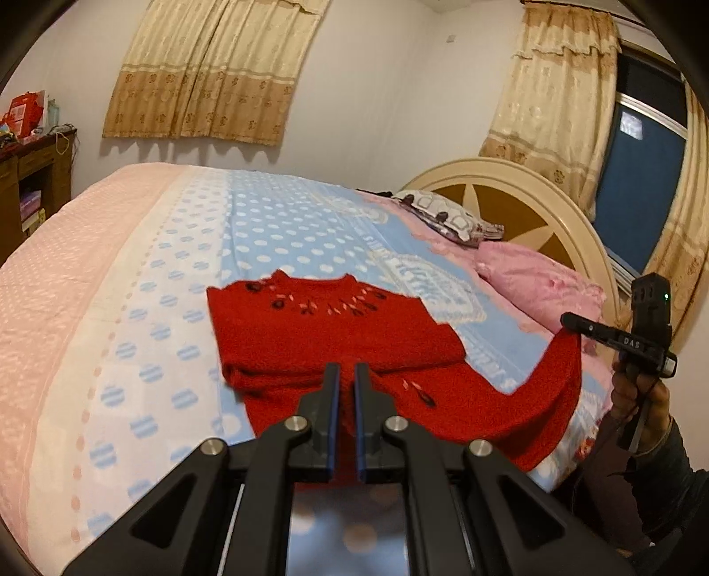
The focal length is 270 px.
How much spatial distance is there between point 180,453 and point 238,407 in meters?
0.085

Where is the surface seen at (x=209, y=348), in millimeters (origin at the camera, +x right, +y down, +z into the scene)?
(-177, 61, 315)

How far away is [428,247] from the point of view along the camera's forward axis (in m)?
0.993

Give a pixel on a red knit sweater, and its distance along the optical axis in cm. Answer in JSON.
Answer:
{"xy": [337, 337], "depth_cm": 38.9}

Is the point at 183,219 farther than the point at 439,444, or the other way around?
the point at 183,219

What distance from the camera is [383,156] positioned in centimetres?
227.2

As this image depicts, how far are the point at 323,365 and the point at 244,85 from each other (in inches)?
85.30

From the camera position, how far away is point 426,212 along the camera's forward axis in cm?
136.1

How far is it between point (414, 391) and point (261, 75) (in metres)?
2.258

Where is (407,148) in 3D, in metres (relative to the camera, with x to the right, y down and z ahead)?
(0.513, -1.306, 1.998)

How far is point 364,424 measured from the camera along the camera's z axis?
8.2cm

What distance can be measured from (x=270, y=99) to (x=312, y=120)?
1.368 feet

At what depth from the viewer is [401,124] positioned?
203.5 centimetres

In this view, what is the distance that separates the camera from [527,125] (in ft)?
3.427

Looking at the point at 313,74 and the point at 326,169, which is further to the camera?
the point at 326,169

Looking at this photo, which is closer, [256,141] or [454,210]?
[454,210]

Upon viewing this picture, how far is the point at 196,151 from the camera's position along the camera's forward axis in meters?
1.660

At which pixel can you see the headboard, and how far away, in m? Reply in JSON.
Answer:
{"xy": [523, 200], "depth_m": 1.146}

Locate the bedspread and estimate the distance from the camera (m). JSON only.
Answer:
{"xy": [275, 231], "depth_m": 0.679}

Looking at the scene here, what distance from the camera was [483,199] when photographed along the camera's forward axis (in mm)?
1380

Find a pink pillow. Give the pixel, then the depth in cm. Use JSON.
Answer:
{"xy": [541, 284], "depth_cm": 75.9}

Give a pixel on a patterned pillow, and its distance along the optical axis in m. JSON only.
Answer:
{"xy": [448, 217], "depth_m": 1.252}
